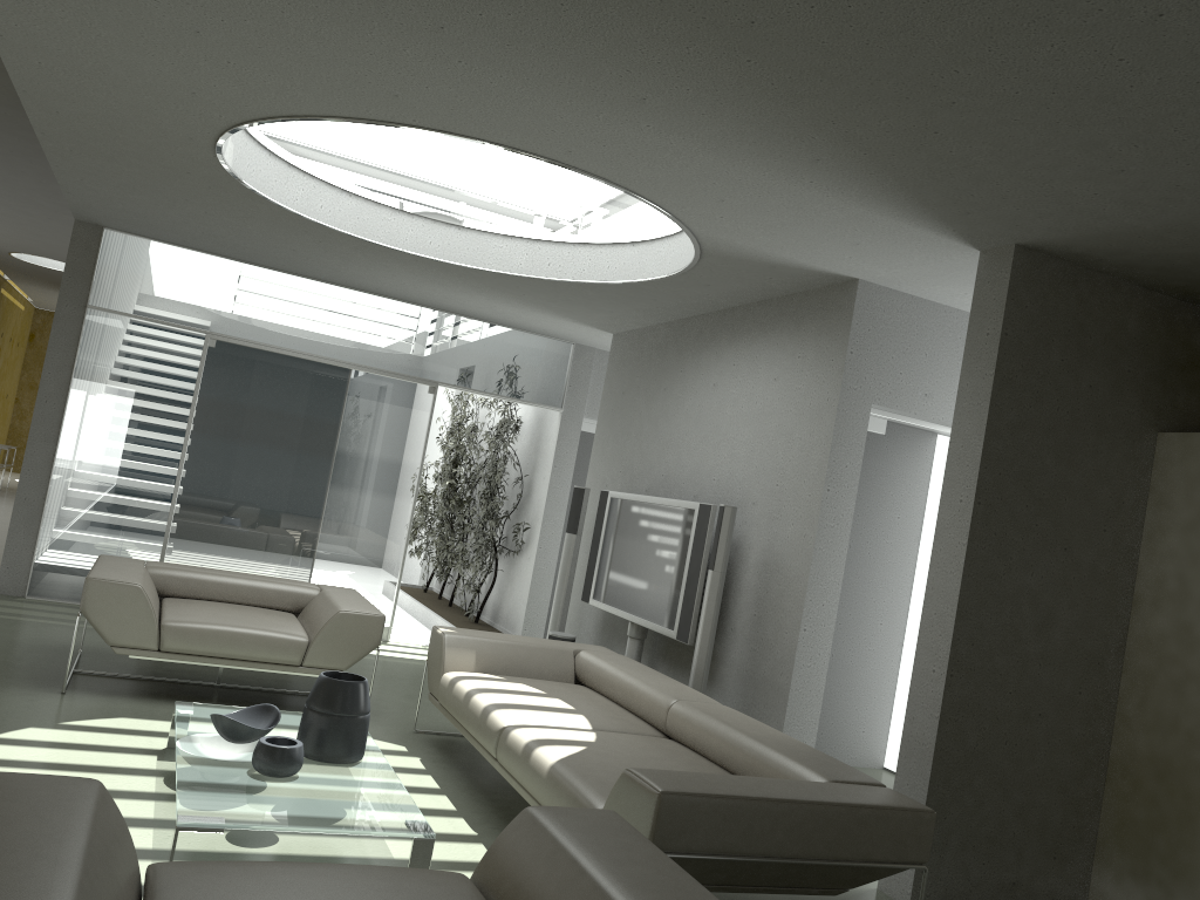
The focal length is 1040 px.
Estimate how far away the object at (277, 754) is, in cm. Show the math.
Opposite edges: (252, 756), (304, 756)
Real span ~ 18.5 cm
Span in pixels = 304 - 252 = 52 px
Distance from the camera = focal length * real span / span in pixels = 1040 * 18.5 / 52 = 370.0 cm
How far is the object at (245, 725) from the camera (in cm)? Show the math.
Opposite edges: (216, 730), (280, 715)
Real span ~ 25.6 cm
Span in pixels = sqrt((280 - 216)**2 + (730 - 715)**2) = 66 px
Distance from the camera = focal length * real span / span in pixels = 1040 * 25.6 / 66 = 403.4 cm
